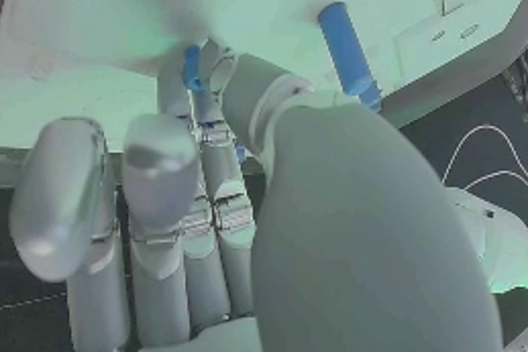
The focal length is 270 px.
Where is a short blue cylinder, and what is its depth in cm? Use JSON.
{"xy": [345, 49], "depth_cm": 13.1}
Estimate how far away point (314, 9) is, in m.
0.151
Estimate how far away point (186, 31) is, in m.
0.129
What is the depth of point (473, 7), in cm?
19.5
